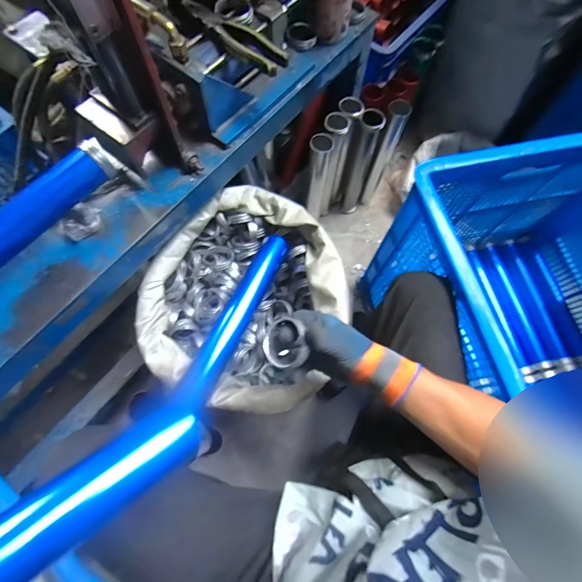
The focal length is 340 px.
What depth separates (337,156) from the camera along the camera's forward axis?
86.0 cm

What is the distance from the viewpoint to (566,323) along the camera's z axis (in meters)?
0.864

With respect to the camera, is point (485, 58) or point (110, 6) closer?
point (110, 6)

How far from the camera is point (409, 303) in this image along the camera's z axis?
522 mm

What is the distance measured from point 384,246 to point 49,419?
0.959 metres

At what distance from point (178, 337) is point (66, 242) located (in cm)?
24.5

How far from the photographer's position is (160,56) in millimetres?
476

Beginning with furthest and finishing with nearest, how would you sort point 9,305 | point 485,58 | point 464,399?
point 485,58 → point 9,305 → point 464,399

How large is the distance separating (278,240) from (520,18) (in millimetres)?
856

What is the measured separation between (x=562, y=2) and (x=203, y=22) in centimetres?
81.7

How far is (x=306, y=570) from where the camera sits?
0.379 meters

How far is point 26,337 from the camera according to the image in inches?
17.77

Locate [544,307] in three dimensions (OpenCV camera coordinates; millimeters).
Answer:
(658, 43, 873)

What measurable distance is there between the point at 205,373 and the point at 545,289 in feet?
2.919

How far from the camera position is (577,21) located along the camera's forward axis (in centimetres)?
76.5

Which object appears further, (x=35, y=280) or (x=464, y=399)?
(x=35, y=280)

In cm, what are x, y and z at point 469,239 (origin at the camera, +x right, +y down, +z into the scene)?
(50.2, -14.5, 94.3)

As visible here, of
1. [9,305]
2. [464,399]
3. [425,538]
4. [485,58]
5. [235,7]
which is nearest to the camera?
[425,538]

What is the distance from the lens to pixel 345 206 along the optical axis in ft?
3.545

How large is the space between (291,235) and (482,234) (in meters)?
0.602

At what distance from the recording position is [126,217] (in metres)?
0.511

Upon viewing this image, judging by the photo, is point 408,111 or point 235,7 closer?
point 235,7

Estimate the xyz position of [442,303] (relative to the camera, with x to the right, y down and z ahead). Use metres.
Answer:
(0.237, 0.020, 0.524)
